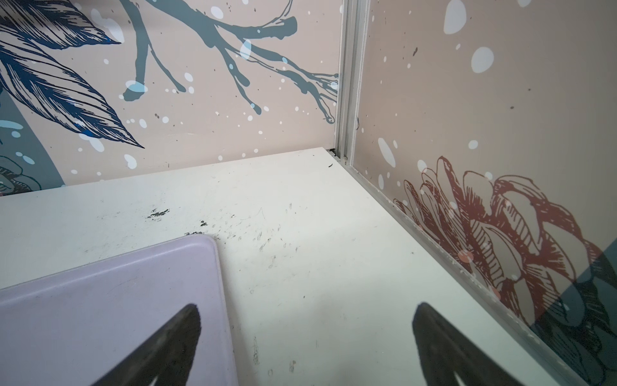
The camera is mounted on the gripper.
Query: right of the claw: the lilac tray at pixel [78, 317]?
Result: No
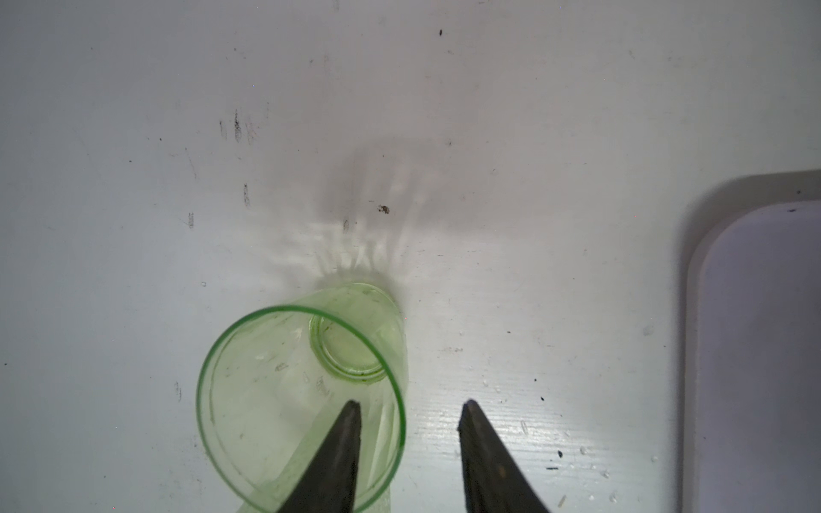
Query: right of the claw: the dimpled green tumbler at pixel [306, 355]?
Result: No
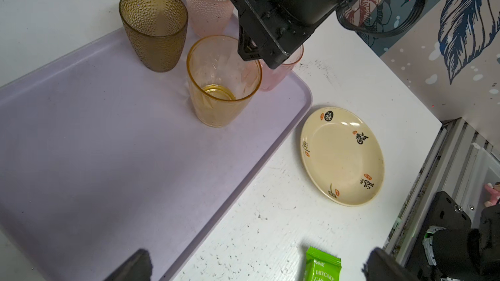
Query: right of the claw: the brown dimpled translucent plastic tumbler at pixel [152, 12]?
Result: No
